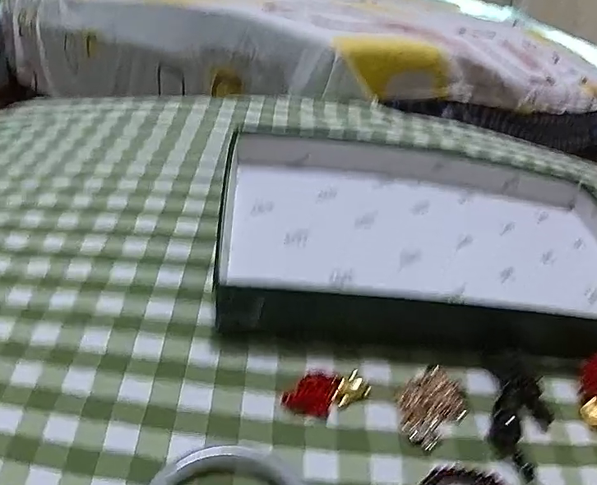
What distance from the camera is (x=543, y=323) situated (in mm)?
255

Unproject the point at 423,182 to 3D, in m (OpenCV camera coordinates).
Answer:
(0.110, -0.055, 0.438)

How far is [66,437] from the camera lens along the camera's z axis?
19.1 cm

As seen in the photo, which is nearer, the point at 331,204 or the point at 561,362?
the point at 561,362

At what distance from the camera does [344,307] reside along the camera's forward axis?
0.24 metres

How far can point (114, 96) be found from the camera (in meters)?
1.13

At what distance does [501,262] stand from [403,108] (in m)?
0.43

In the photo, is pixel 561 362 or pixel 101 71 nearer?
pixel 561 362

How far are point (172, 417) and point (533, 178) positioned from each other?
1.270ft

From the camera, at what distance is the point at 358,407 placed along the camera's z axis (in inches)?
8.98

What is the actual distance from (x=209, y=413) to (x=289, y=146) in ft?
0.85

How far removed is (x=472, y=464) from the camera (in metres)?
0.21

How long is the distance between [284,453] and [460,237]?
0.761 ft

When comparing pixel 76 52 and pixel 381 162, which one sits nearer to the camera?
pixel 381 162

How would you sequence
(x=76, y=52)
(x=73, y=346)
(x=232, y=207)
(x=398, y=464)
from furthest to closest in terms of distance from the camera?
(x=76, y=52), (x=232, y=207), (x=73, y=346), (x=398, y=464)

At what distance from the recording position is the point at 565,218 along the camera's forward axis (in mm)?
438

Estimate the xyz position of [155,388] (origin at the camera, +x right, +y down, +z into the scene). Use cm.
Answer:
(-6.6, 6.7, 22.1)

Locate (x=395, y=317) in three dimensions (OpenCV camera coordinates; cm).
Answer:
(4.9, 3.6, 25.0)

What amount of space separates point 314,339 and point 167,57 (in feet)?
2.65

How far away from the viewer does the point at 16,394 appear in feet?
0.68

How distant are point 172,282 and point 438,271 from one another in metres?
0.17

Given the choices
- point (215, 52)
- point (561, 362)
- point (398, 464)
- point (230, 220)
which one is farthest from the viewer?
point (215, 52)

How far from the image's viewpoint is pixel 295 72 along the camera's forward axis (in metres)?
0.68
